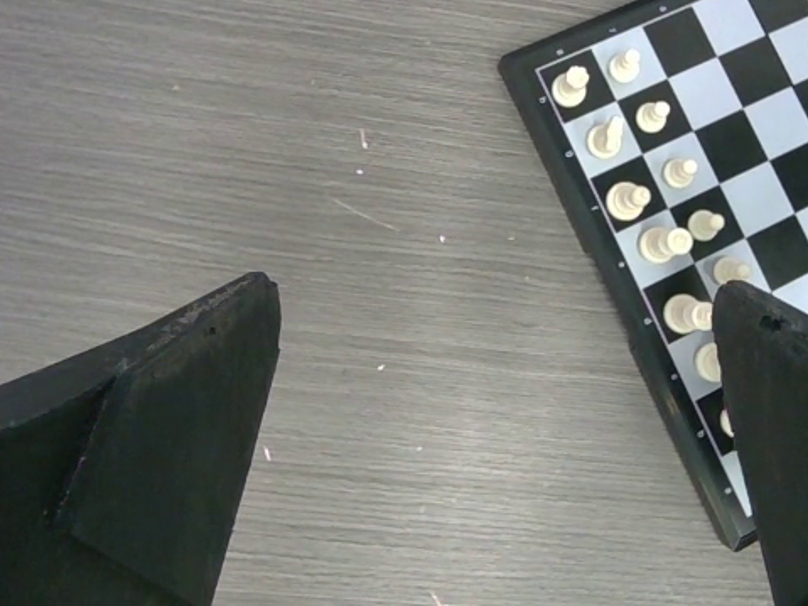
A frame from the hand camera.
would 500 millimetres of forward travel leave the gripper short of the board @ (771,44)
nope
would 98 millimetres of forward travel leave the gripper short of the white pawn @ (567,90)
yep
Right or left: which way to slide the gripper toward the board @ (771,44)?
right
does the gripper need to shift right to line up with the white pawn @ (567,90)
yep
